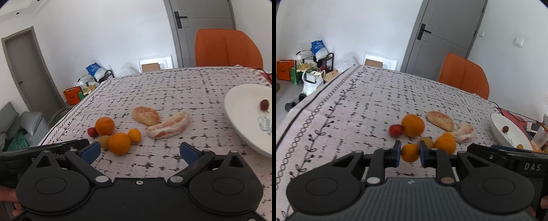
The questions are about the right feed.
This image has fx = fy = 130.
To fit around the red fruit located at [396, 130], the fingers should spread 0.025 metres.
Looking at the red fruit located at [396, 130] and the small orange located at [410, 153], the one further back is the red fruit.
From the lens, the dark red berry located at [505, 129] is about 0.338 metres away.
